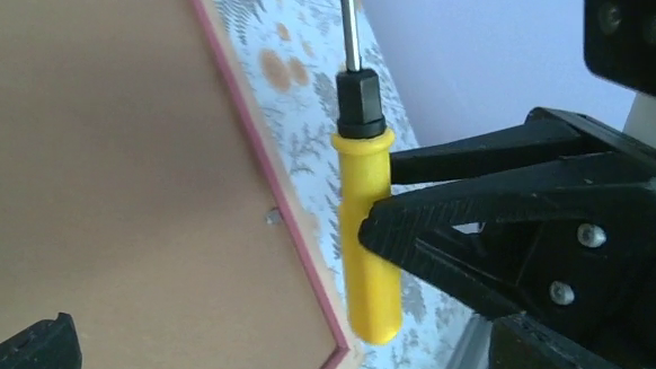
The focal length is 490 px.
Need the left-right offset of the screwdriver at [364, 135] wrt the fingertips. Right 0.024 meters.
Ignoring left-right and up-down, how far ahead of the fingers along the gripper's axis is the screwdriver at [364, 135]? 0.062 meters.
